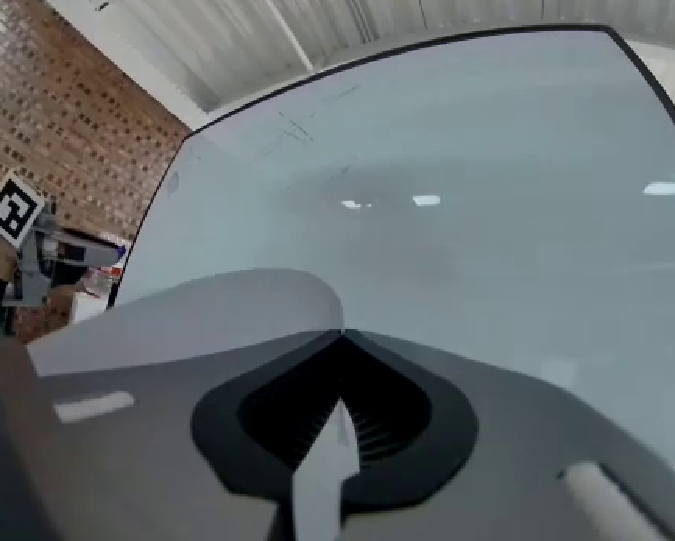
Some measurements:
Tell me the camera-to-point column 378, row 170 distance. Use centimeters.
25.4
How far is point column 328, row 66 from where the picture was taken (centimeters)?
113.2
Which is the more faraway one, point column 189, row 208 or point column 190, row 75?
point column 190, row 75
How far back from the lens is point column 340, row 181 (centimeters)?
27.7
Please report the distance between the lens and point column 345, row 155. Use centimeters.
28.3
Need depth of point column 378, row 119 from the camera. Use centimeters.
27.0
